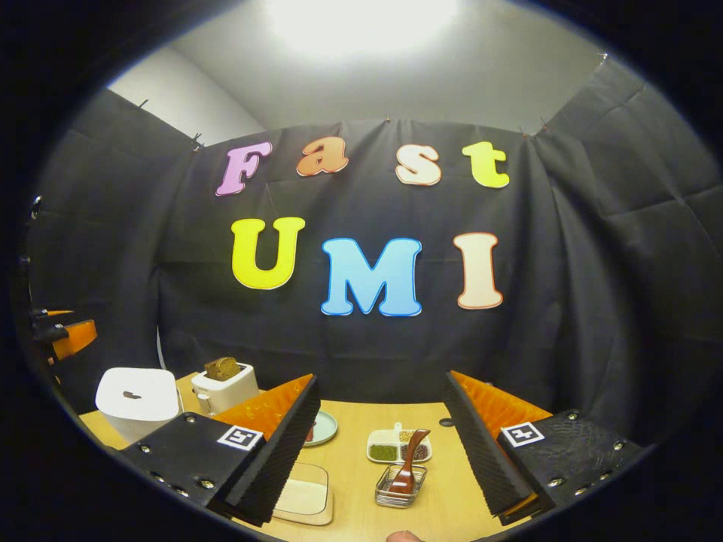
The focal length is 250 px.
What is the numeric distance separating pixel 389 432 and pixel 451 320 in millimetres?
495

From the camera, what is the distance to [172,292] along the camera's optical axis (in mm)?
965

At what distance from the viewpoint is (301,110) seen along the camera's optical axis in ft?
7.437

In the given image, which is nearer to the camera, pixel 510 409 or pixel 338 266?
pixel 510 409

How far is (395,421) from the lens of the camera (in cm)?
60.0

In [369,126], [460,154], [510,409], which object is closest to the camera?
[510,409]

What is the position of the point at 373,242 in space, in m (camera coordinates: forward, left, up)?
(0.912, -0.047, 0.125)

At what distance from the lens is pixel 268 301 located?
92.7 cm

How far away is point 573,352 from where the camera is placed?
493 mm

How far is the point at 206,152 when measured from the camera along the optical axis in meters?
1.146

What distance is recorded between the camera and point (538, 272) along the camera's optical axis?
0.705 m

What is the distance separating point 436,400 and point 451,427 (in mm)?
257

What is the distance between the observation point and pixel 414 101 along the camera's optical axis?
1908mm

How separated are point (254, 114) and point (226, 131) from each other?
0.632 metres

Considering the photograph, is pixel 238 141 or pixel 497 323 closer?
pixel 497 323

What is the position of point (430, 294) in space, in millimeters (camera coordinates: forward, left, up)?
(848, -250, -98)

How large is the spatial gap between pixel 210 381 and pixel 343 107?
3.012 metres

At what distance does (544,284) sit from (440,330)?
0.439 m

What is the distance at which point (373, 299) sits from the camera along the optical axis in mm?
877

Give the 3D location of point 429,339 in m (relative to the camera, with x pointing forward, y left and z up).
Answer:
(0.822, -0.246, -0.286)

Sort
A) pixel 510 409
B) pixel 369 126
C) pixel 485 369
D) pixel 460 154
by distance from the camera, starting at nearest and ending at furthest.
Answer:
pixel 510 409, pixel 485 369, pixel 460 154, pixel 369 126

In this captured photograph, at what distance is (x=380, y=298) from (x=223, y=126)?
2777 millimetres
